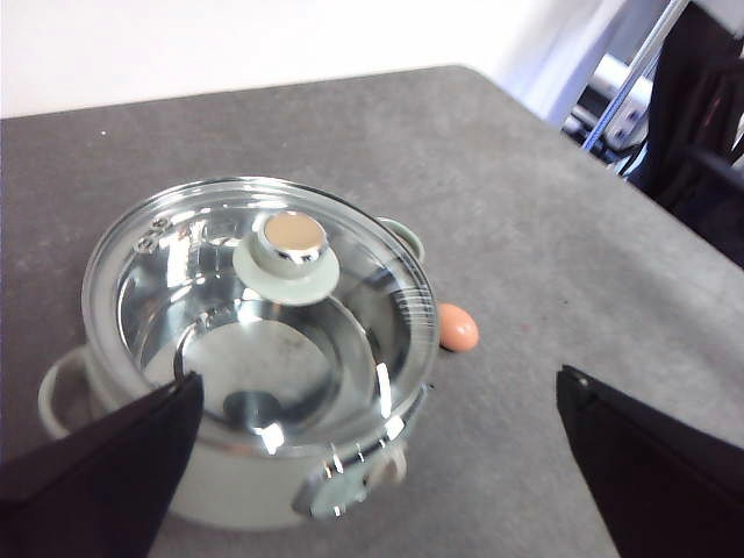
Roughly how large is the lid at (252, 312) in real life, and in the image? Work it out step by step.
Real size ≈ 23.9 cm
Edge pixels: (93, 252), (423, 376)
Apparent size = √((423 - 93)² + (376 - 252)²) = 353 px
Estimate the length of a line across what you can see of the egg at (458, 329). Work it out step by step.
Real size ≈ 4.6 cm
Edge pixels: (458, 307), (458, 351)
Apparent size = 351 - 307 = 44 px
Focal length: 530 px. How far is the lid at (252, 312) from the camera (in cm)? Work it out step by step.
Distance = focal length · real size / apparent size = 530 · 23.9 / 353 = 35.9 cm
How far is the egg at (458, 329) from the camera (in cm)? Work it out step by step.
Distance = focal length · real size / apparent size = 530 · 4.6 / 44 = 55.4 cm
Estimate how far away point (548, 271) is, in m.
0.695
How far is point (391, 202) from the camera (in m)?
0.697
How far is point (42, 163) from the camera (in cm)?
57.5
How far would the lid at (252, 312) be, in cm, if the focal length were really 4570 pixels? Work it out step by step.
Distance = focal length · real size / apparent size = 4570 · 23.9 / 353 = 309.4 cm
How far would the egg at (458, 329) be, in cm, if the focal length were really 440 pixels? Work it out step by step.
Distance = focal length · real size / apparent size = 440 · 4.6 / 44 = 46.0 cm
